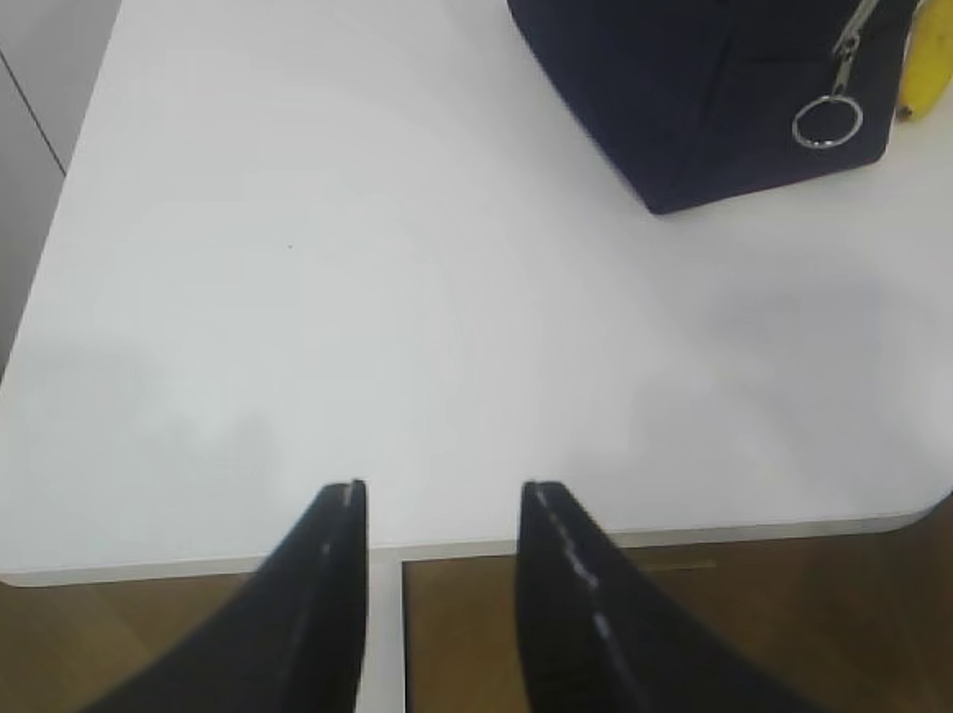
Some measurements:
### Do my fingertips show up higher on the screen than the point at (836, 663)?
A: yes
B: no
A

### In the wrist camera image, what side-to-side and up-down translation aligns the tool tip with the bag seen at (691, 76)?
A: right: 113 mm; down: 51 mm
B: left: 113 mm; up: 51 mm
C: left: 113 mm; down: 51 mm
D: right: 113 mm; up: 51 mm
D

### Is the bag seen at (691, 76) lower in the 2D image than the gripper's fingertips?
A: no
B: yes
A

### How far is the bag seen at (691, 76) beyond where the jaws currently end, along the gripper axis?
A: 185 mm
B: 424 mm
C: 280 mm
C

